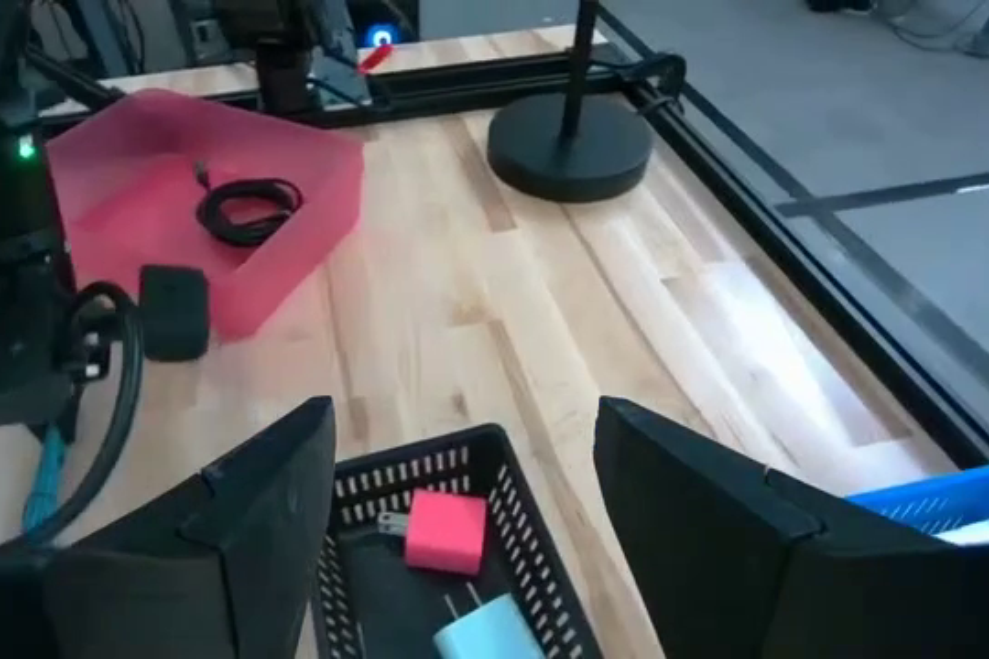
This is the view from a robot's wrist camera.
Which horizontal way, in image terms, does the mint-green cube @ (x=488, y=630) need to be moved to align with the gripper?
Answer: Left
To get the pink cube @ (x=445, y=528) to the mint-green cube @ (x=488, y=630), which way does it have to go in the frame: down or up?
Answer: Down
